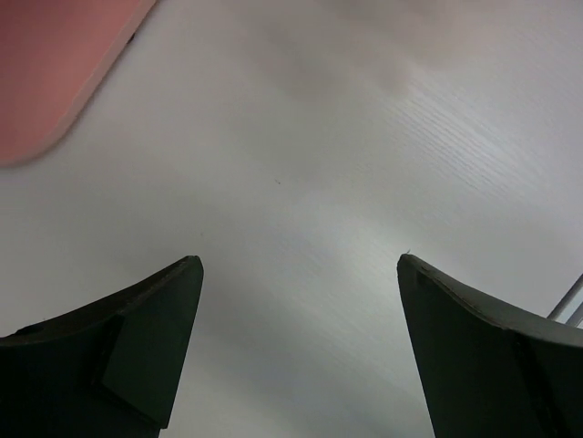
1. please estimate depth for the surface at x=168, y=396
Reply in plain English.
It's 11 centimetres away.
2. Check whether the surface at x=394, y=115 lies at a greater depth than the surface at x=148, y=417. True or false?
true
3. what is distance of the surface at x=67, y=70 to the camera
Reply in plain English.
About 30 centimetres.
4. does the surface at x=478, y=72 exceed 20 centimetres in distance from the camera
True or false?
true
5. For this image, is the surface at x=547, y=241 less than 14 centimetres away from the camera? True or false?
false
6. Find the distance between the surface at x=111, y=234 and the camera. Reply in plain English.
Around 33 centimetres.
